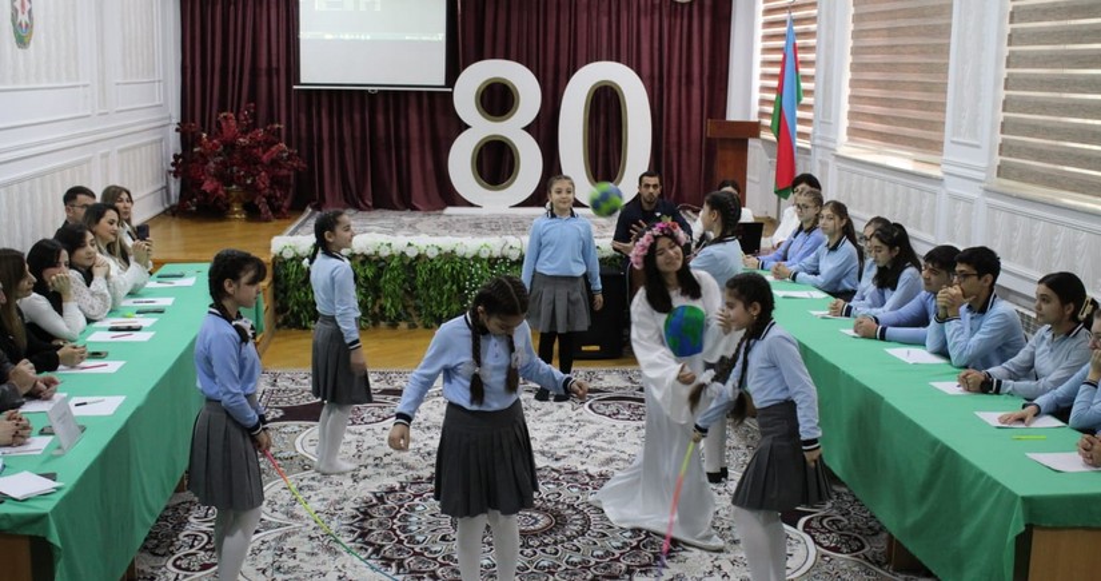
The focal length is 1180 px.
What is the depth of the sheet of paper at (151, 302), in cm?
696.1
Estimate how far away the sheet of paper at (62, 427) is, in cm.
421.5
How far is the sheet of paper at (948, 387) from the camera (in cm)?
513.3
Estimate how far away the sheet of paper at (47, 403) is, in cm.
475.0
